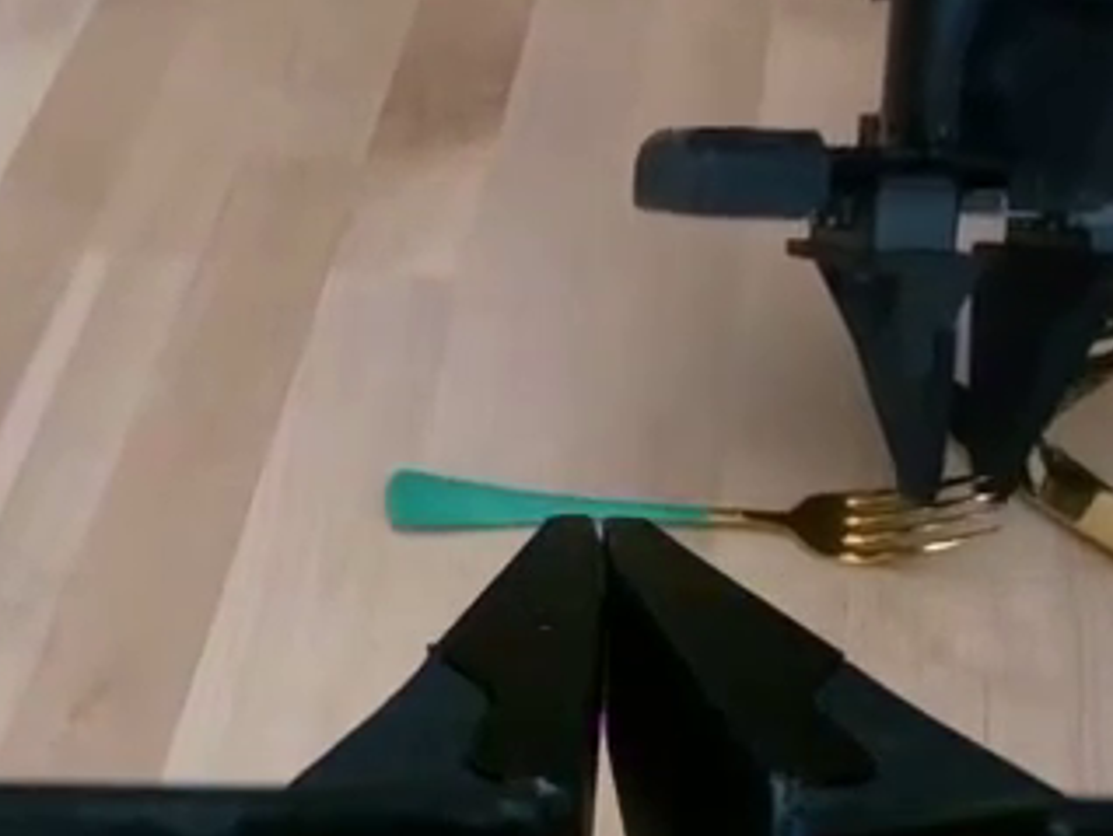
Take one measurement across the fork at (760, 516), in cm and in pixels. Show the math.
Actual size ≈ 17.7 cm
Edge pixels: (386, 512), (995, 520)
Apparent size = √((995 − 386)² + (520 − 512)²) = 609 px
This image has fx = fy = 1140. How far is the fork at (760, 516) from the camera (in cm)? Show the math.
Distance = focal length × actual size / apparent size = 1140 × 17.7 / 609 = 33.1 cm
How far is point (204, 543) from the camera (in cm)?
34.7
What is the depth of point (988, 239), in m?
0.305
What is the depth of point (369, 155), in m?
0.425
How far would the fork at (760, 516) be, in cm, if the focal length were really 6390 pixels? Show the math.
Distance = focal length × actual size / apparent size = 6390 × 17.7 / 609 = 185.7 cm
